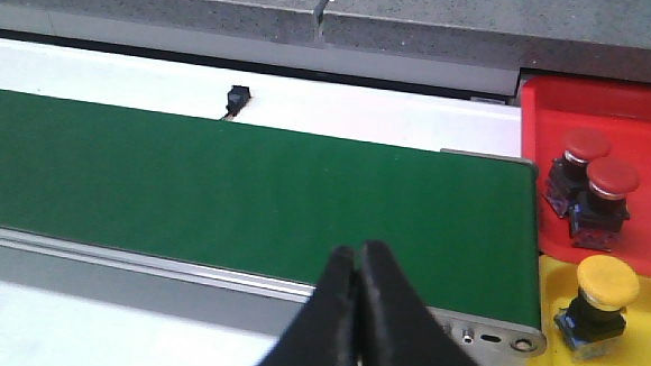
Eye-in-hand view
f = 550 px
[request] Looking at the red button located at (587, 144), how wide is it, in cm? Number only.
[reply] 3.5
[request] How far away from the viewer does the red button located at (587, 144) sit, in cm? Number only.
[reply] 45.0
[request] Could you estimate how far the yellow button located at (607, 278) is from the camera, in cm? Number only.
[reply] 35.1
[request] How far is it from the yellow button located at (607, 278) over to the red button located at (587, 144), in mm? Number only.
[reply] 132
